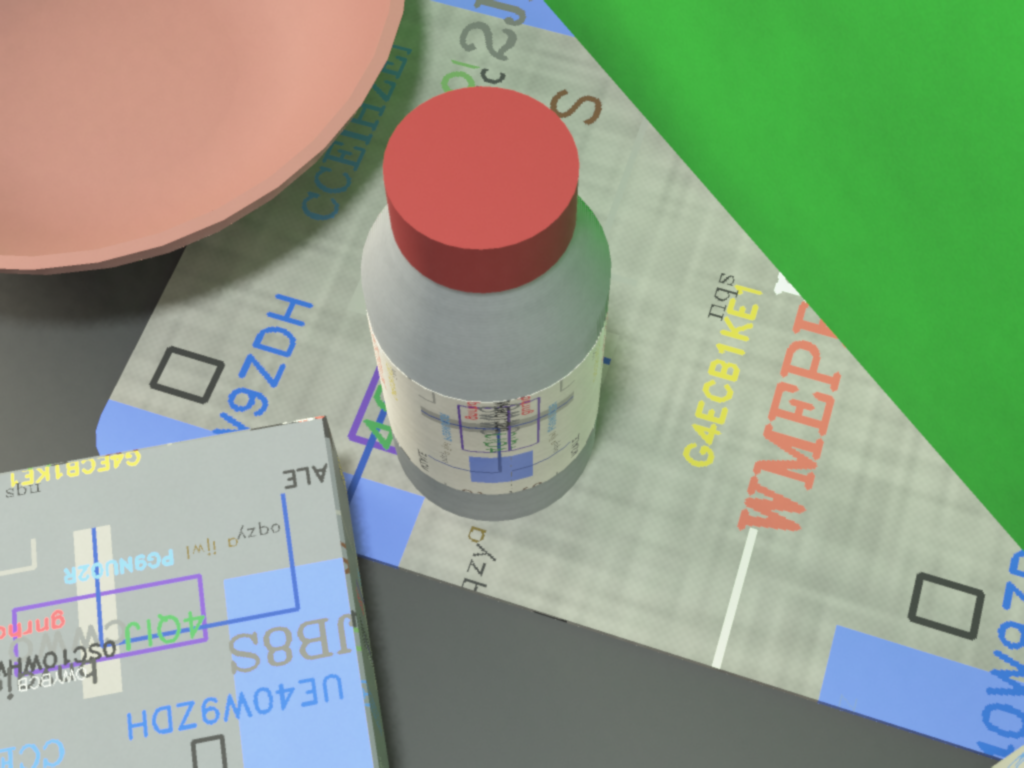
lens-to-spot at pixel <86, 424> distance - 0.307 meters
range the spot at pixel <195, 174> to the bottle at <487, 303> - 0.128 meters
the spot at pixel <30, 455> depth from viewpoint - 0.304 meters
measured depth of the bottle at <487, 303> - 0.226 meters
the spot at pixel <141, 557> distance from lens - 0.257 meters
